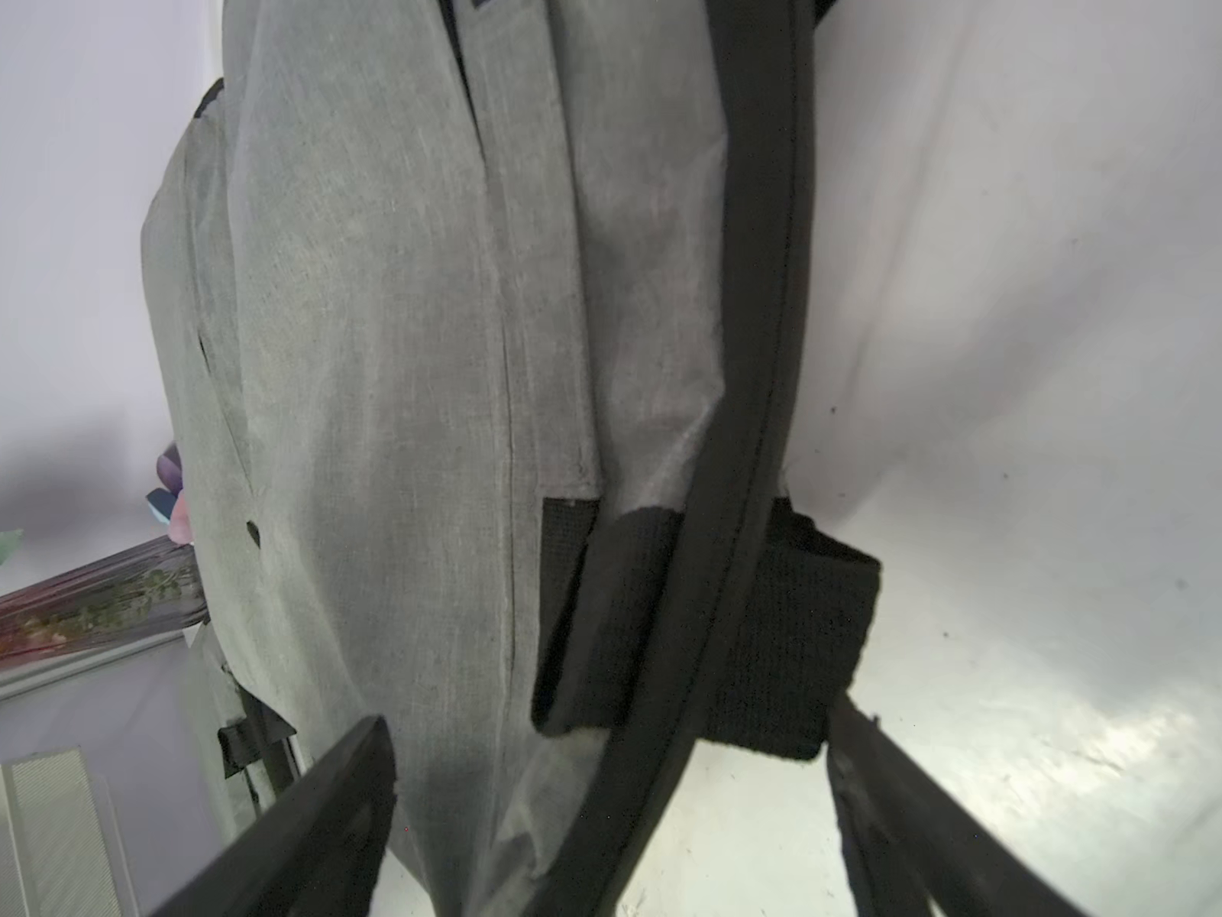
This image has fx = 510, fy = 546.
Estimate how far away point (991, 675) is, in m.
0.122
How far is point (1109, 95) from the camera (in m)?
0.096
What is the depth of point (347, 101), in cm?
15.0
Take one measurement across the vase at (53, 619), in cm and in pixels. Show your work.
Real size: about 7.3 cm
Edges: (41, 582), (65, 654)
Size in the image = sqrt((65 - 41)^2 + (654 - 582)^2) = 76 px
